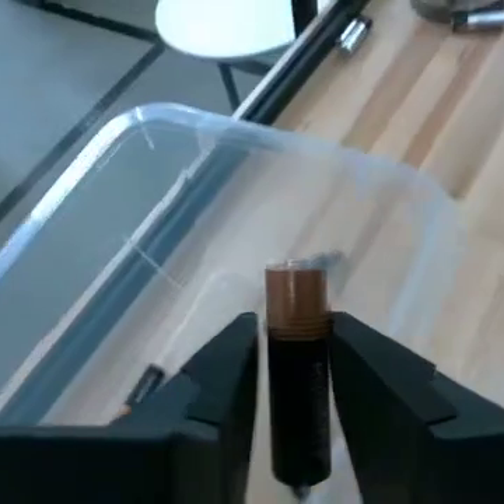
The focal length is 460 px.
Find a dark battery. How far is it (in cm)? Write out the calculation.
Location: (296, 357)
Edges: (269, 377), (328, 375)
Span in pixels = √((328 − 269)² + (377 − 375)²) = 59 px
Real span ≈ 1.3 cm
Depth = focal length × real span ÷ span in pixels = 460 × 1.3 ÷ 59 = 10.1 cm
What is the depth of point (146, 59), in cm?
205.1
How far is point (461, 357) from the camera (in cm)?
29.2
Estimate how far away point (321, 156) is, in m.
0.208
